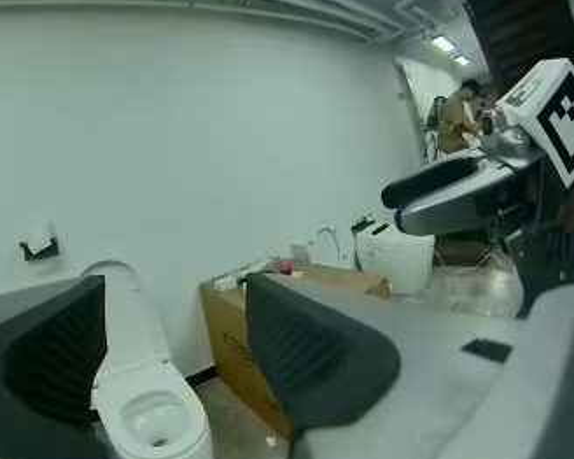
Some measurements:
Query: Tell me which of pixel (293, 186) and pixel (35, 162) sits nearer to the lens.
A) pixel (293, 186)
B) pixel (35, 162)
Result: B) pixel (35, 162)
Query: How far is it from pixel (280, 218) over to pixel (293, 186)?
A) 28 centimetres
B) 18 centimetres
C) 44 centimetres
D) 69 centimetres
Result: A) 28 centimetres
Query: Please report the distance between the lens and pixel (417, 114).
A) 43 centimetres
B) 92 centimetres
C) 194 centimetres
D) 409 centimetres
Result: D) 409 centimetres
Query: How far is it from pixel (417, 114) over to pixel (188, 172)?
A) 199 centimetres
B) 99 centimetres
C) 400 centimetres
D) 805 centimetres
Result: C) 400 centimetres
Query: Not the pixel distance, the real one: how far is pixel (266, 69) from pixel (35, 162)?
A) 741 centimetres
B) 186 centimetres
C) 371 centimetres
D) 1479 centimetres
Result: B) 186 centimetres
Query: Let me know the depth of pixel (188, 172).
A) 150 centimetres
B) 292 centimetres
C) 570 centimetres
Result: A) 150 centimetres
